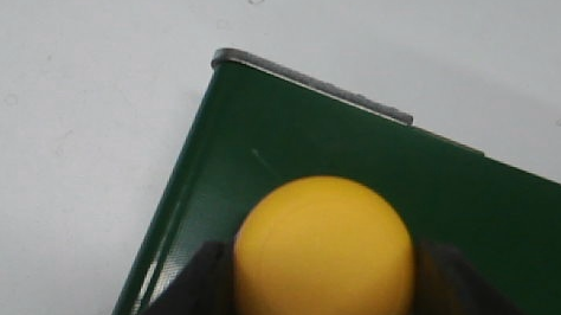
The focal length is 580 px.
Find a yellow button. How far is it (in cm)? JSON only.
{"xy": [324, 258], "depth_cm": 10.5}
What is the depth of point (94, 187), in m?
0.27
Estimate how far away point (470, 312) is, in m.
0.09
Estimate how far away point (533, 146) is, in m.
0.33
